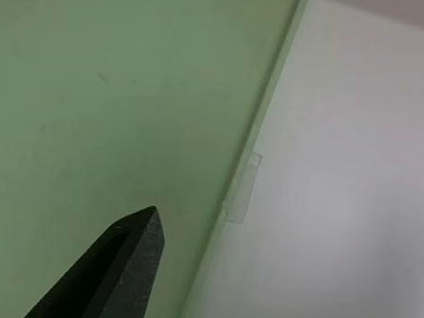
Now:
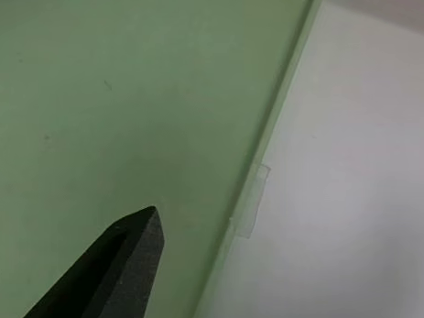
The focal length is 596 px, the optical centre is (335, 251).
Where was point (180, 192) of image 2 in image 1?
[174, 181]
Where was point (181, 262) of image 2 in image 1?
[175, 248]
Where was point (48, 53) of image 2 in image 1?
[43, 48]
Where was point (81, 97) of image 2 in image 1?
[75, 90]
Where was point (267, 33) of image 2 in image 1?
[258, 26]
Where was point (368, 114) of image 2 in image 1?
[357, 103]
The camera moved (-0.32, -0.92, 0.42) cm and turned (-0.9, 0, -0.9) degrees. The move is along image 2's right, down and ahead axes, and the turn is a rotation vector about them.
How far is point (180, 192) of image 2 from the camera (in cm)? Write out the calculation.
In image 1: (174, 181)
Lens distortion: small
With the camera's turn undone = (174, 181) rotated by (0.9, 0, 0.9) degrees = (175, 169)
Disparity in y = 169 - 192 = -23 px
Pixels from centre = 169 - 251 = -82 px
Depth = (focal length × move down - pixels from centre × move ahead) / disparity = (596 × (-0.92) - (-82) × 0.42) / (-23) = (-548.32 - (-34.44)) / (-23) = -513.88 / (-23) = 22.3 cm
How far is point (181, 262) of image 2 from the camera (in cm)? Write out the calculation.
In image 1: (175, 248)
Lens distortion: small
With the camera's turn undone = (175, 248) rotated by (0.9, 0, 0.9) degrees = (175, 236)
Disparity in y = 236 - 262 = -26 px
Pixels from centre = 236 - 251 = -15 px
Depth = (focal length × move down - pixels from centre × move ahead) / disparity = (596 × (-0.92) - (-15) × 0.42) / (-26) = (-548.32 - (-6.3)) / (-26) = -542.02 / (-26) = 20.8 cm
